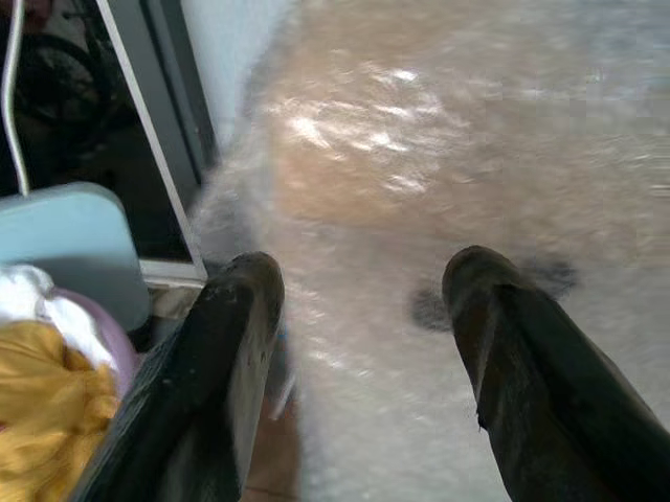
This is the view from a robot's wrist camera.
| measured depth of the spot at pixel (x=585, y=348) | 2.5 inches. |
| distance from camera to the spot at pixel (x=177, y=105) | 28.6 inches. |
| distance camera to the spot at pixel (x=336, y=76) | 4.8 inches. |
